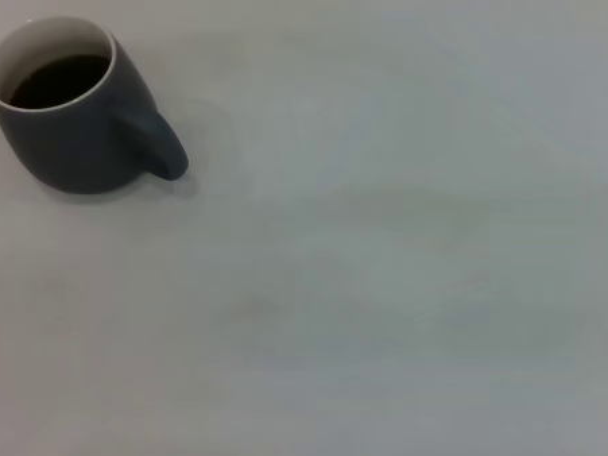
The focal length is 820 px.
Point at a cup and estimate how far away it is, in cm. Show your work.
Position in the image: (89, 143)
Edges: (14, 152), (141, 77)
Apparent size = √((141 - 14)² + (152 - 77)²) = 147 px
Actual size ≈ 9.6 cm
Depth = focal length × actual size / apparent size = 820 × 9.6 / 147 = 53.6 cm
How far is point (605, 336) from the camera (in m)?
0.523
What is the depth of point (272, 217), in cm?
56.2
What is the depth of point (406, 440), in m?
0.487
